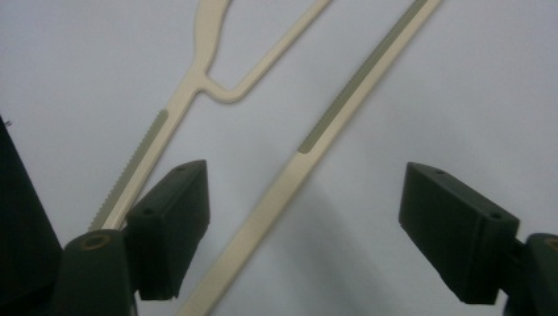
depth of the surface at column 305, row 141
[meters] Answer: ~0.156 m
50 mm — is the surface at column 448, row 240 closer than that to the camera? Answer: no
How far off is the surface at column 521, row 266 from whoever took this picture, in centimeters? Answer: ~6.3 cm
